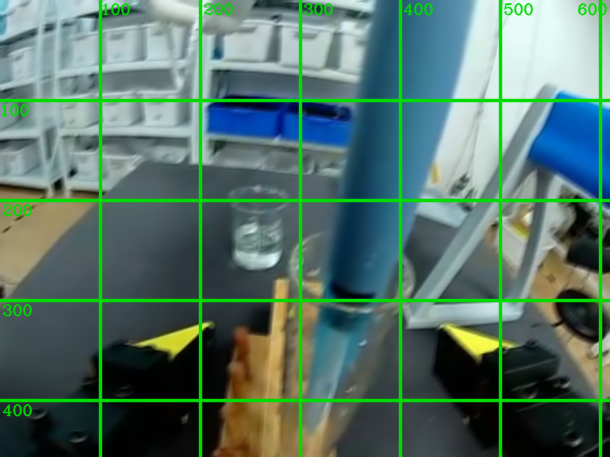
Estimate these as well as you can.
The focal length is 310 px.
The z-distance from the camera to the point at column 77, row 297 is 28 cm.
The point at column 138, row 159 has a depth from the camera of 175 cm.
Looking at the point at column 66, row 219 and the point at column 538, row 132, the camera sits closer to the point at column 538, row 132.
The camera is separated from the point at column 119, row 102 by 159 cm.
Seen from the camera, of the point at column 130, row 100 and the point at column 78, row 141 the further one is the point at column 78, row 141.
